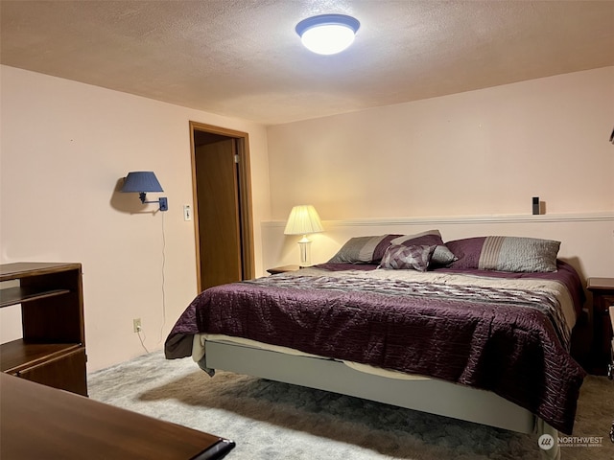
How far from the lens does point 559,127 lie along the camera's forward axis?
3338mm

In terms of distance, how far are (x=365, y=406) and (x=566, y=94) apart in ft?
9.18

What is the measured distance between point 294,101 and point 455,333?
2.59 metres

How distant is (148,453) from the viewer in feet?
1.99

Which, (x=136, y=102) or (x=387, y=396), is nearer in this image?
(x=387, y=396)

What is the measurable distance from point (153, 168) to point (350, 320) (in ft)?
7.61

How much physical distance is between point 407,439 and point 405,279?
40.8 inches

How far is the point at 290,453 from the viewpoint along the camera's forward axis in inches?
77.6

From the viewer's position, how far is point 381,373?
203 cm

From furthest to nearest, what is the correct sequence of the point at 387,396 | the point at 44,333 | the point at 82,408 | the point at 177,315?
the point at 177,315, the point at 44,333, the point at 387,396, the point at 82,408

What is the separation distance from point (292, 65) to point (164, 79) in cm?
94

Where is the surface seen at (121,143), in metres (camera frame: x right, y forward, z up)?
(-1.45, 3.33, 0.68)

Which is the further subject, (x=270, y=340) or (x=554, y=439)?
(x=270, y=340)

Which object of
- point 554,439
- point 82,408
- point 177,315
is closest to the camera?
point 82,408

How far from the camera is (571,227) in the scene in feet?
10.7

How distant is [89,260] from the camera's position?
3104 millimetres

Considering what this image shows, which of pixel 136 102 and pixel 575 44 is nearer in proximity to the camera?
pixel 575 44

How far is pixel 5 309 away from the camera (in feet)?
8.59

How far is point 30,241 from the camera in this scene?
2.75 m

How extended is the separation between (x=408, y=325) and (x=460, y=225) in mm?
1988

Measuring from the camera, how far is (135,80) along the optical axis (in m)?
3.03

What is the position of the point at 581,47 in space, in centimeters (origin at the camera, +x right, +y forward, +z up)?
(174, 270, 116)

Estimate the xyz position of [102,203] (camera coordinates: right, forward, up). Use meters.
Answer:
(-1.54, 3.19, 0.20)
